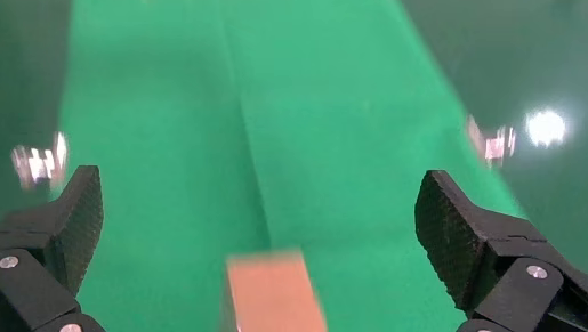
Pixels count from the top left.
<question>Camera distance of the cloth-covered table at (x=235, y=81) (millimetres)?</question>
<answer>Around 805 mm</answer>
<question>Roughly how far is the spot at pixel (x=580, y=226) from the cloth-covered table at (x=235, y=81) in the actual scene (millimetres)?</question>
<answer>Around 547 mm</answer>
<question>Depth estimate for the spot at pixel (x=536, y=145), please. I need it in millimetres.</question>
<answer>Around 858 mm</answer>
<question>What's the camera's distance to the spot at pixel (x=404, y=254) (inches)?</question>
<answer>Around 25.2 in</answer>
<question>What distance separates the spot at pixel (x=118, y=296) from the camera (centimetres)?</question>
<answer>Around 57.1 cm</answer>
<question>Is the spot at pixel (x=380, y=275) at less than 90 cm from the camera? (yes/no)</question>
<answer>Yes</answer>
